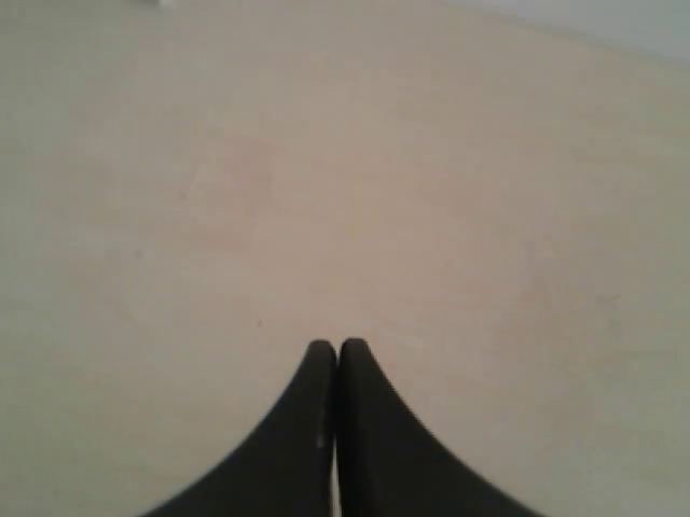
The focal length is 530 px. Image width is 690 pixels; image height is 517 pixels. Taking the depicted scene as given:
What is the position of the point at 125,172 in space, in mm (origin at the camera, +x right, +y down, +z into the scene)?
(-151, -44, 370)

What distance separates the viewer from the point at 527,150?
0.45 m

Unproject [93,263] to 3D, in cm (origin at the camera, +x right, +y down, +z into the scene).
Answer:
(-15.5, 1.7, 33.1)

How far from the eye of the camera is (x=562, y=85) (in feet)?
1.63

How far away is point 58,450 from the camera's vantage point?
27.4 centimetres

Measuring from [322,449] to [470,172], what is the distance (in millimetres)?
369

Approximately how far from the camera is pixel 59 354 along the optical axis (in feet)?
0.98

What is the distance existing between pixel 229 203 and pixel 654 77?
435mm

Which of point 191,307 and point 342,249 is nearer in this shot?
point 191,307

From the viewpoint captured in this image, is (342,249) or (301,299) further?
(342,249)

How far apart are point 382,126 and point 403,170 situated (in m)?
0.05

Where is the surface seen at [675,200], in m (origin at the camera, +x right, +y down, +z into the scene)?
(0.271, -0.029, 0.439)

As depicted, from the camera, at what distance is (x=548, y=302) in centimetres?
36.7

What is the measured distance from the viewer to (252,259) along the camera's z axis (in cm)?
34.9

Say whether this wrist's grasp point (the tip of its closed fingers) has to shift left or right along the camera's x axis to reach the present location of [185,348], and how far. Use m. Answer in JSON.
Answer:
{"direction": "left", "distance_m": 0.091}

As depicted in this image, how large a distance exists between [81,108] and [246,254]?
0.569ft

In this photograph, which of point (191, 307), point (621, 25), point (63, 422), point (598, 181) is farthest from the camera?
point (621, 25)

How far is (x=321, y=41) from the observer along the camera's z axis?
1.577 feet

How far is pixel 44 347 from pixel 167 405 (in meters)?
0.08

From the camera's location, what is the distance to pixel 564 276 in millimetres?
381

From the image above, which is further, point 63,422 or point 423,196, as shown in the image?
point 423,196

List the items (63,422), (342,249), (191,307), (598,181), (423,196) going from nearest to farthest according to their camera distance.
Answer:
(63,422) → (191,307) → (342,249) → (423,196) → (598,181)

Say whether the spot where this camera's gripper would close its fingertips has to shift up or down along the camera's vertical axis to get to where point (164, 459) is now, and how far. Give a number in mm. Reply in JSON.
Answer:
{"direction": "down", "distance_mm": 85}

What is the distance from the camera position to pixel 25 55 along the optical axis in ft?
1.36

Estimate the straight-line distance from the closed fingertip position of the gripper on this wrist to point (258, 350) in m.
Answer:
0.21

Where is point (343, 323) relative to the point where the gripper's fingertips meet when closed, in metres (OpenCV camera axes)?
(0.000, 0.023, 0.215)

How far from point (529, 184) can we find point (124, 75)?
331mm
